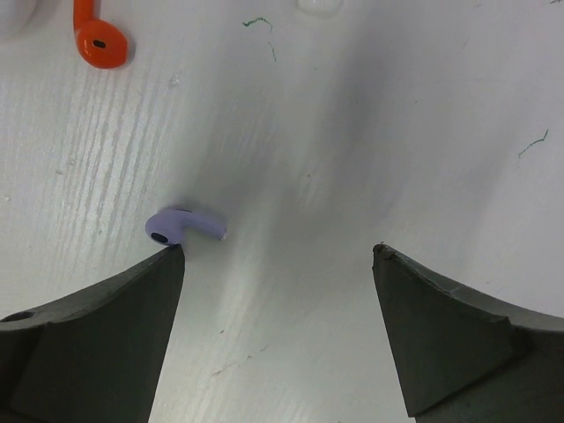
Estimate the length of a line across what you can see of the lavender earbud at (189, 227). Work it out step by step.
True size ≈ 3.4 cm
Edges: (145, 227), (226, 227)
Size in the image = 226 − 145 = 81 px
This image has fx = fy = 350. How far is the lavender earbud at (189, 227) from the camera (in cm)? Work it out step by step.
Distance from the camera = focal length × true size ÷ size in the image = 350 × 3.4 ÷ 81 = 14.7 cm
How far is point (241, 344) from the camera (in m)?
0.170
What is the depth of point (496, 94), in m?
0.150
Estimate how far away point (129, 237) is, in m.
0.147
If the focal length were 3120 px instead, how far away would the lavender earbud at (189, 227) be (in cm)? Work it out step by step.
Distance from the camera = focal length × true size ÷ size in the image = 3120 × 3.4 ÷ 81 = 131.0 cm
